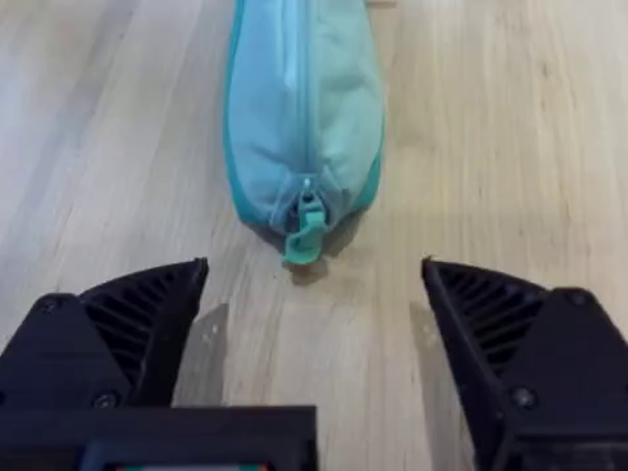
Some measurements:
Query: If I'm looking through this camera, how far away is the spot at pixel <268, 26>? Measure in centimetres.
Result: 21.7 centimetres
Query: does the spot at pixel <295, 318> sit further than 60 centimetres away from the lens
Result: no
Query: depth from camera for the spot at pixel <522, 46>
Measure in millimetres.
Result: 322 millimetres
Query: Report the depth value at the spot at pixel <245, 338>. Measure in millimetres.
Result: 244 millimetres
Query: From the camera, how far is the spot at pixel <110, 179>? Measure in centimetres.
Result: 28.1 centimetres
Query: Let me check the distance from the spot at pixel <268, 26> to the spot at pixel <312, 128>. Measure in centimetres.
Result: 5.5 centimetres
